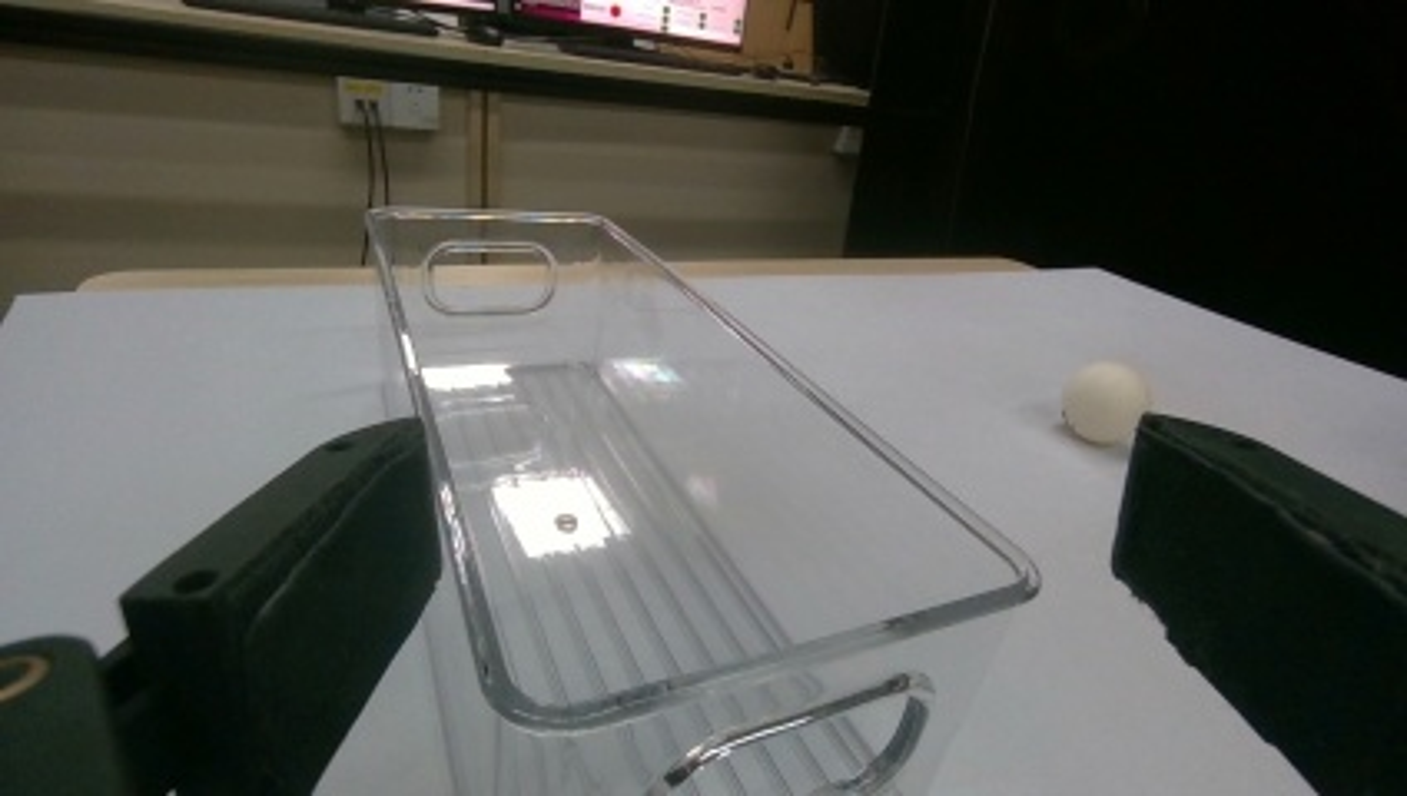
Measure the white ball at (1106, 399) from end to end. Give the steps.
True size ~ 3.8 cm
Edges: (1106, 363), (1106, 442)
Size in the image = 442 - 363 = 79 px
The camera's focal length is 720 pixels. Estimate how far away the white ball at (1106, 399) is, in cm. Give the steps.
Depth = focal length * true size / size in the image = 720 * 3.8 / 79 = 34.6 cm
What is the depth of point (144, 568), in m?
0.203
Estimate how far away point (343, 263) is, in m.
1.400
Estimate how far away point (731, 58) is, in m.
1.831
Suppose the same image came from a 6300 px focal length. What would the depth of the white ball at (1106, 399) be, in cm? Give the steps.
Depth = focal length * true size / size in the image = 6300 * 3.8 / 79 = 303.0 cm
